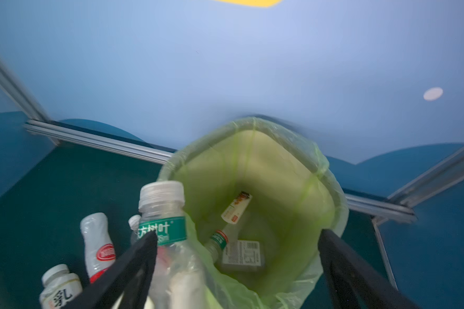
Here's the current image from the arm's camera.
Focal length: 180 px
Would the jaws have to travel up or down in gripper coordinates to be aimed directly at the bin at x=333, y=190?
down
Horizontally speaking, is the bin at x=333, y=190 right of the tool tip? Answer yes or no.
yes
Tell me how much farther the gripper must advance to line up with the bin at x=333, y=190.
16.3cm
